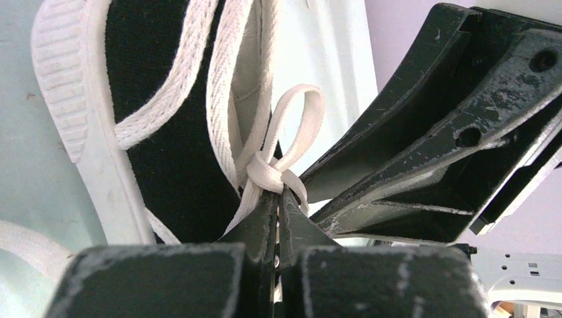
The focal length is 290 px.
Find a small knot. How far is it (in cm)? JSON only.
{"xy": [264, 175], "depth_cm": 11.7}
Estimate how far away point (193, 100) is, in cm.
8.8
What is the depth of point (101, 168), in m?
0.10
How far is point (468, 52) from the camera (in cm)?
13.1
